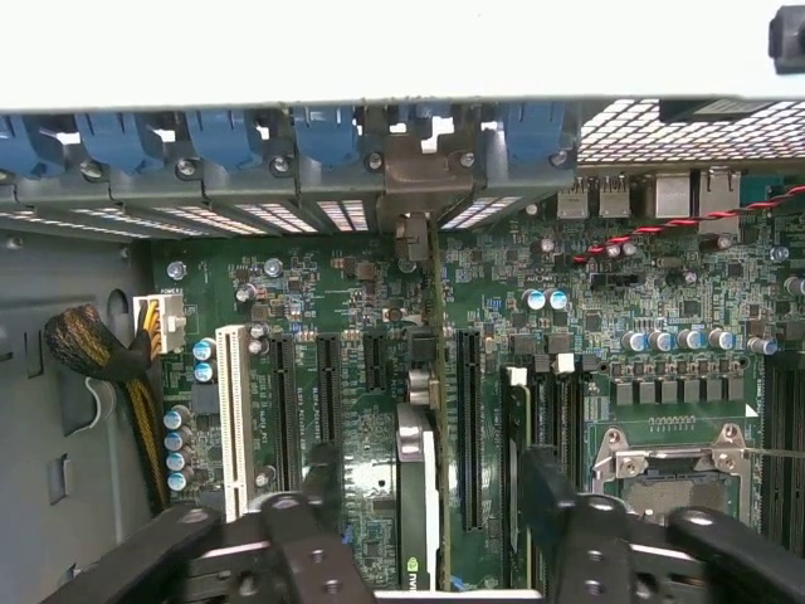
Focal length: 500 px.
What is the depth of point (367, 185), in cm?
10.9
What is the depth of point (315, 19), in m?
0.066
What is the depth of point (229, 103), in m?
0.067
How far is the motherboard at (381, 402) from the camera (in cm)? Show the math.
Physical size: about 27.3 cm
Edge pixels: (166, 419), (768, 374)
Apparent size = sqrt((768 - 166)^2 + (419 - 374)^2) = 604 px
Depth = focal length * physical size / apparent size = 500 * 27.3 / 604 = 22.6 cm
